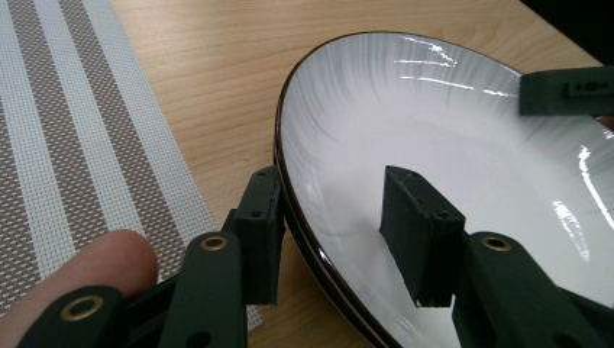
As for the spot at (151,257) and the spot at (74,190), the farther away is the spot at (74,190).
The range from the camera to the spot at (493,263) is 6 centimeters.
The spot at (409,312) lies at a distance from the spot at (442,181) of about 9 centimeters.
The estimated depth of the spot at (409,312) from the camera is 11 centimeters.
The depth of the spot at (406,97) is 19 centimeters.
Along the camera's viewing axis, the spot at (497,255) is 6 centimeters out.
